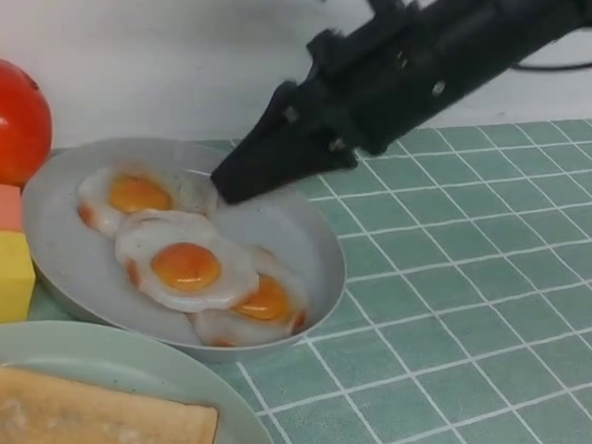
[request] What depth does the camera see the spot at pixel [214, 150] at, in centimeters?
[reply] 59.6 centimeters
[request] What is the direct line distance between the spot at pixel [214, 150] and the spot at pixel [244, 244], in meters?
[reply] 0.072 meters
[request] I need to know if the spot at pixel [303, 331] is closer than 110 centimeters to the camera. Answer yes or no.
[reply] yes
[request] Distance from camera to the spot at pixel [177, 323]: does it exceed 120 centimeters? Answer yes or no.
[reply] no
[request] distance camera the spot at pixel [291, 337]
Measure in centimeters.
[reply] 49.1 centimeters
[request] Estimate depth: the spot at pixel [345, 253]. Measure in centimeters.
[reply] 59.7 centimeters
